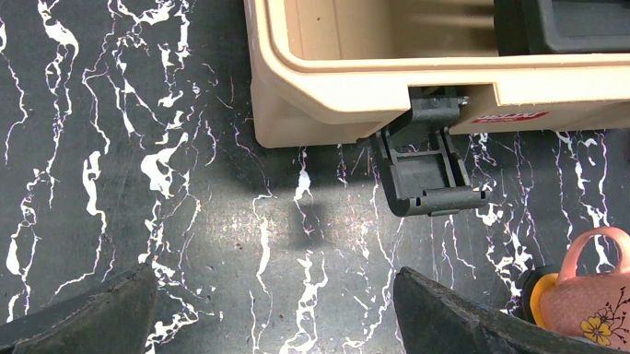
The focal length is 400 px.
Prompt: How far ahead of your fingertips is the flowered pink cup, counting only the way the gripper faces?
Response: 62 mm

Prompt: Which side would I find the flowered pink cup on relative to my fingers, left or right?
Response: right

